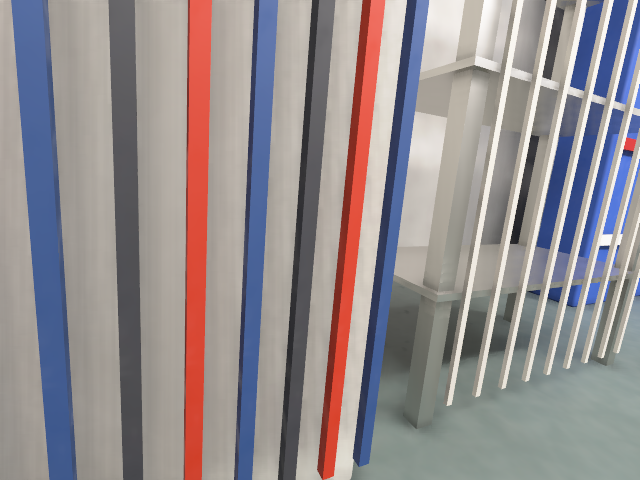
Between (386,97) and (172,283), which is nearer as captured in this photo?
(172,283)

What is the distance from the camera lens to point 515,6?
481mm

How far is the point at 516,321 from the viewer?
2.099 feet

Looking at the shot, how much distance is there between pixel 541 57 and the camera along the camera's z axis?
1.715 ft

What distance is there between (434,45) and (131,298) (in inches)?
57.67

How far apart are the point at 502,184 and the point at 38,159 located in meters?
1.822

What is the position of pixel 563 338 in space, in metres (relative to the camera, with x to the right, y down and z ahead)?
(0.737, 0.298, 1.043)

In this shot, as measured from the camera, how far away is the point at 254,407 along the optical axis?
1.114 ft

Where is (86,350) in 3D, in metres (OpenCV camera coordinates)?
(-0.206, 0.097, 0.304)

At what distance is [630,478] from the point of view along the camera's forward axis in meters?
0.542

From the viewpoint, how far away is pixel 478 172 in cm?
159.2

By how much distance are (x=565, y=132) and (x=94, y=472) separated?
1.205m

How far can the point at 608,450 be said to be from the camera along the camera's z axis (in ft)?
1.962

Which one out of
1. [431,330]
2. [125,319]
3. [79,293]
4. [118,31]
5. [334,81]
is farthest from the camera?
[431,330]

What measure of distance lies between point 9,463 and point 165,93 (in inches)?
13.52

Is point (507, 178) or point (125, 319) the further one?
point (507, 178)

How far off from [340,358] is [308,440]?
14.6 centimetres

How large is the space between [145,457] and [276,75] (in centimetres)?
39.9

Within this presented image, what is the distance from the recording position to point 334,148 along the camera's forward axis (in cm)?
36.8

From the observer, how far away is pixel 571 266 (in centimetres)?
68.5

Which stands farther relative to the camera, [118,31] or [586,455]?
[586,455]

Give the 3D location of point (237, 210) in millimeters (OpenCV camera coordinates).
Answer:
(-81, -29, 336)

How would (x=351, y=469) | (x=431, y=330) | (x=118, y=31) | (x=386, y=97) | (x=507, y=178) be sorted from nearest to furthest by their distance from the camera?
(x=118, y=31), (x=386, y=97), (x=351, y=469), (x=431, y=330), (x=507, y=178)
